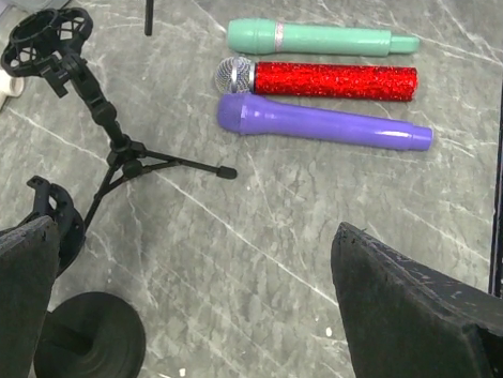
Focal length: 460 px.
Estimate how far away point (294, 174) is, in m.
0.520
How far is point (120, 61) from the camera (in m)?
0.640
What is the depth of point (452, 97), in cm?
54.2
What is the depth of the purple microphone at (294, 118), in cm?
49.9
